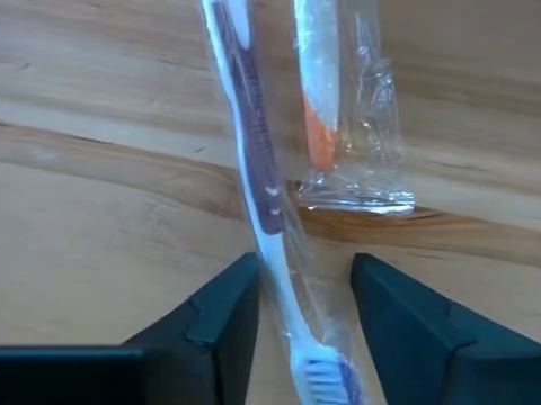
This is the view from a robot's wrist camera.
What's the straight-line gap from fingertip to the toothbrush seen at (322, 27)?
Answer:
66 mm
